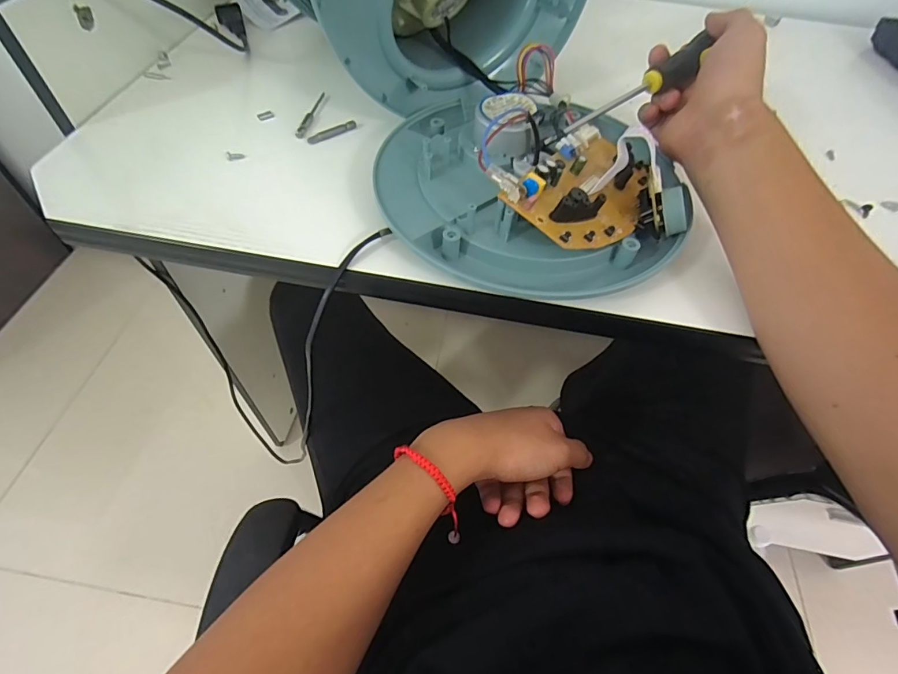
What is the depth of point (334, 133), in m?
0.41
